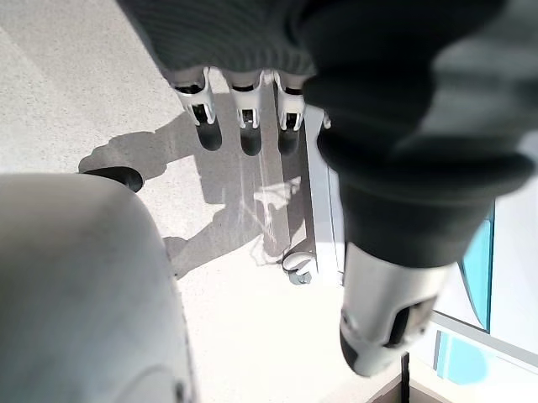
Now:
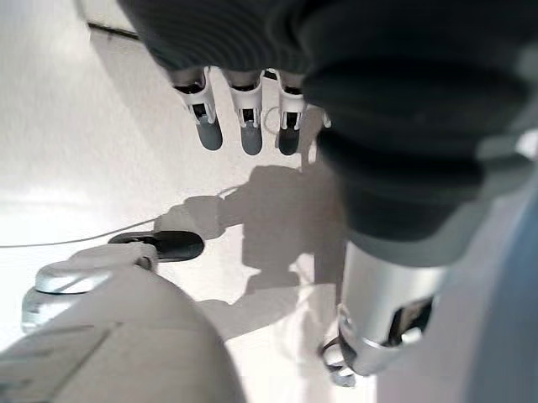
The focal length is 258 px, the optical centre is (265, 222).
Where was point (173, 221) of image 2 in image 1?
[101, 160]
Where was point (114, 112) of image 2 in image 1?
out of view
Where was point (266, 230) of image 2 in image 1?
[207, 158]
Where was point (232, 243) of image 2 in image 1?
[174, 177]
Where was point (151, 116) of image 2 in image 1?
[37, 34]
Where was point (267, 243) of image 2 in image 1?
[211, 172]
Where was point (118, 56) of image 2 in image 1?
out of view
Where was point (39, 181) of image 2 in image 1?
out of view
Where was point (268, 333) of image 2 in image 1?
[229, 256]
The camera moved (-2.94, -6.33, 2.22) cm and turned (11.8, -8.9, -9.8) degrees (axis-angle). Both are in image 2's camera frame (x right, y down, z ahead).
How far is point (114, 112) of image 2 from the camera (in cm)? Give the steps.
Same point in image 1: out of view, so can't triangulate
Estimated depth ≈ 60.8 cm
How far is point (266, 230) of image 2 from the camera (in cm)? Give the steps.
Same point in image 1: (207, 158)
Lens distortion: small
With the camera's turn undone = (207, 158) rotated by (-11.8, 8.9, 9.8) degrees = (256, 208)
Shift in y = 208 - 230 = -22 px
Pixels from centre = 208 - 222 = -14 px
Depth = (focal length * move down - pixels from centre * move ahead) / shift = (258 * (-6.33) - (-14) * 2.22) / (-22) = (-1633.14 - (-31.08)) / (-22) = -1602.06 / (-22) = 72.8 cm
